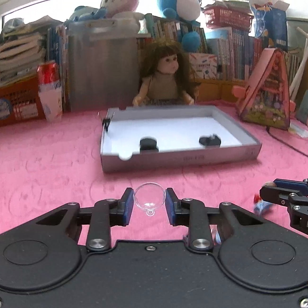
**Give me the range from the camera to the point at (x=226, y=36). Use cm. Answer in a sentence.**
The picture puts the point at (x=226, y=36) at a depth of 53.3 centimeters.

**Give me the range from the camera to the shallow grey cardboard tray at pixel (x=180, y=161). Use cm. Answer in a sentence.**
The picture puts the shallow grey cardboard tray at pixel (x=180, y=161) at a depth of 28.7 centimeters.

**Give me the range from the camera to the point at (x=56, y=22). Use cm. Answer in a sentence.**
The picture puts the point at (x=56, y=22) at a depth of 38.5 centimeters.

**Give me the range from the camera to the point at (x=40, y=113). Use cm. Answer in a sentence.**
The picture puts the point at (x=40, y=113) at a depth of 48.7 centimeters.

**Give me the range from the camera to the point at (x=28, y=168). Use cm. Answer in a sentence.**
The picture puts the point at (x=28, y=168) at a depth of 27.4 centimeters.

